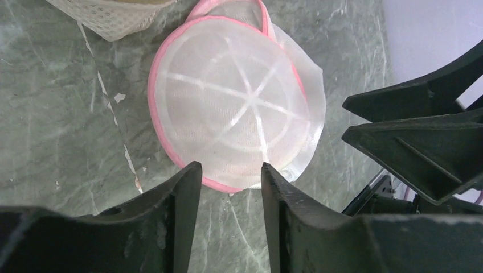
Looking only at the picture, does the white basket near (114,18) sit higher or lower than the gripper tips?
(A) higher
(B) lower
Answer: (A) higher
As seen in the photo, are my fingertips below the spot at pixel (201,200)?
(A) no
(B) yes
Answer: (A) no
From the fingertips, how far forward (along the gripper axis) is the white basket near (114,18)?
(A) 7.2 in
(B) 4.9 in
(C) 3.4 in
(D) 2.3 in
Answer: (C) 3.4 in
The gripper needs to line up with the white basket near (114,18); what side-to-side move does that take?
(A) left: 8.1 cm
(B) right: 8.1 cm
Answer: (A) left: 8.1 cm
